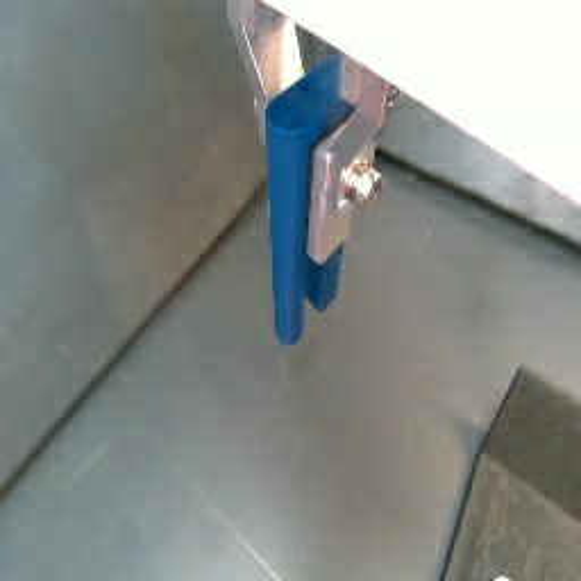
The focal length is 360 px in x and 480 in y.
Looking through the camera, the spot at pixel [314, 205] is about 12.7cm away.
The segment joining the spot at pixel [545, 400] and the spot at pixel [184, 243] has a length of 23.0cm.
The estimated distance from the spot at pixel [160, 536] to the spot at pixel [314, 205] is 15.6cm.
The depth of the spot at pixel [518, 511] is 17.8cm.
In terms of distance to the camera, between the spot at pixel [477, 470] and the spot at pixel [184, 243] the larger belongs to the spot at pixel [184, 243].
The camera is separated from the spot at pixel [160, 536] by 18.8cm.
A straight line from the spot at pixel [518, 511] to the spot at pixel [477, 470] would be 2.2cm long.
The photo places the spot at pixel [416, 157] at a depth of 29.8cm.
